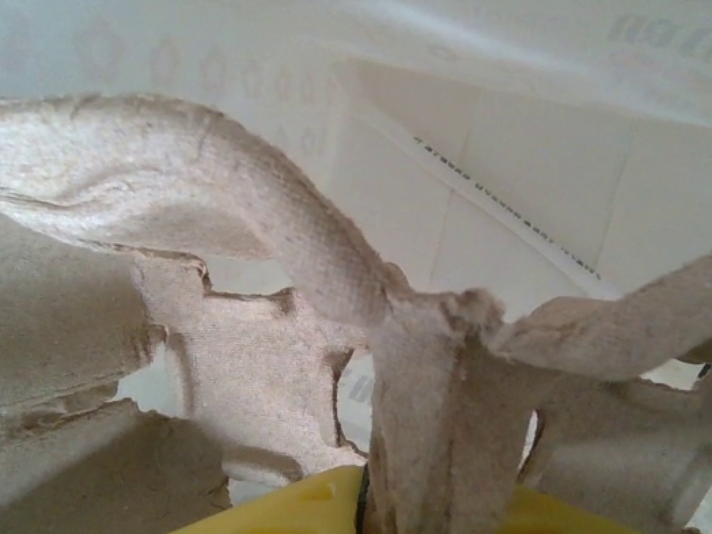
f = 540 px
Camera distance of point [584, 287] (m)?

0.260

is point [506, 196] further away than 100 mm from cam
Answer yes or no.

Yes

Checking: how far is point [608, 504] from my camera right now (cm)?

10.2

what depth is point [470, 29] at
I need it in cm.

25.9

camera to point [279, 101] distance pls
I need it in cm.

29.6

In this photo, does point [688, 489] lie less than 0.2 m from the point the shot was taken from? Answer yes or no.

Yes

